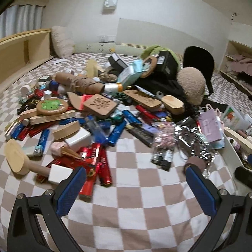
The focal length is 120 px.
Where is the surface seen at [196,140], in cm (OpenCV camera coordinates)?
(16.7, 3.3, 24.4)

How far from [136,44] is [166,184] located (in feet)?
4.200

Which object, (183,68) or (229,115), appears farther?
(183,68)

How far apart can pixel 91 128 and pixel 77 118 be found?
72mm

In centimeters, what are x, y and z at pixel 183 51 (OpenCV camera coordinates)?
(63.1, -87.3, 105.7)

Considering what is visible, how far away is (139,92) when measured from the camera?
395 millimetres

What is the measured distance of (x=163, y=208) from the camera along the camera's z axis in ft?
0.490

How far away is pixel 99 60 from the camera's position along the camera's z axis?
2.587 feet

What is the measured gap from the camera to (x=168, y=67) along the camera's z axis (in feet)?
1.232

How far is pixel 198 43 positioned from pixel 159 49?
3.507ft

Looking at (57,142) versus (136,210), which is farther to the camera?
(57,142)

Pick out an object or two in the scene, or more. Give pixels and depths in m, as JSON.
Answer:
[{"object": "white block", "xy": [59, 173], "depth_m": 0.161}, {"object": "white container", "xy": [232, 153], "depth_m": 0.202}, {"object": "green design", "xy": [52, 106], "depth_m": 0.275}, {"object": "tan fluffy hat", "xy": [191, 85], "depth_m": 0.361}]

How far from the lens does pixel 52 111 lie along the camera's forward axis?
25.8cm

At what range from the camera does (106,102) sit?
1.037 ft

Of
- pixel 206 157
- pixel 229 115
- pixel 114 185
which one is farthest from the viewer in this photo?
pixel 229 115

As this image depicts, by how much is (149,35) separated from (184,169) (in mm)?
1283

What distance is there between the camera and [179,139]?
0.255 meters

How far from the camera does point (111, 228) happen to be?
12.1 centimetres
